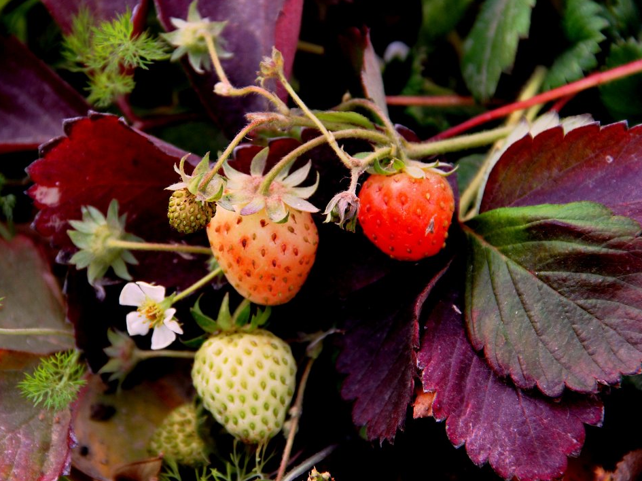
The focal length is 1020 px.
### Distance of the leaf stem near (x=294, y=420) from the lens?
24.9 cm

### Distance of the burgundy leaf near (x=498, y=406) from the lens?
22.7 cm

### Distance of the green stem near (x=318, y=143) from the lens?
21.9 cm

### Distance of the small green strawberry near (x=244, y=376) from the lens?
23.6 cm

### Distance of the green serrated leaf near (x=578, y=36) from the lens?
26.7 cm

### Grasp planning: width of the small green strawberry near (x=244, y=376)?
2.4 cm

